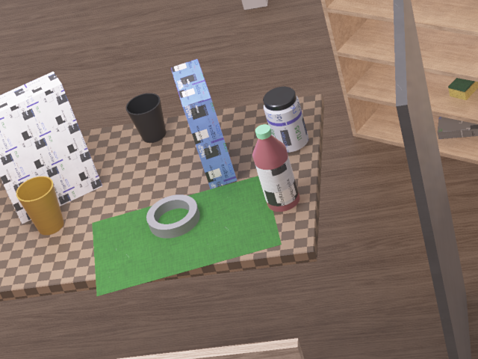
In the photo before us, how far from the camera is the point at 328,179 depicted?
3.72 meters

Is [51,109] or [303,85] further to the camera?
[303,85]

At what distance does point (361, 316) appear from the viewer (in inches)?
128.43

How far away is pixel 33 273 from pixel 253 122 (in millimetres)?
598

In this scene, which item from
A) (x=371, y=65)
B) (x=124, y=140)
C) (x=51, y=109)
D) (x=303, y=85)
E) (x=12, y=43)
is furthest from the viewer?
(x=12, y=43)

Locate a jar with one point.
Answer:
(285, 117)

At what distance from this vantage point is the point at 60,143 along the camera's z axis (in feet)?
8.86

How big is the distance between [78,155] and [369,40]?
48.27 inches

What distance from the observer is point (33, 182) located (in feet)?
8.87

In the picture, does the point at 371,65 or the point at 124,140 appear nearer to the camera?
the point at 124,140

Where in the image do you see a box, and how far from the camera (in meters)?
(43,143), 2.683 meters

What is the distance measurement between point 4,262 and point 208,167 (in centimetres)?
47.0

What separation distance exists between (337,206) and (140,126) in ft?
3.09

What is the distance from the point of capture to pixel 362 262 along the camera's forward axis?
3417mm

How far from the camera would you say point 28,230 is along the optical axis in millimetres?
2740

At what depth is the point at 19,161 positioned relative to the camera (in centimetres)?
268.2

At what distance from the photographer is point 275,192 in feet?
8.36

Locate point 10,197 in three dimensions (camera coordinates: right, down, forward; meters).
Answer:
(-0.485, 0.037, 2.716)

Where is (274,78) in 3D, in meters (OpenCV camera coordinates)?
(0.117, -0.330, 4.197)
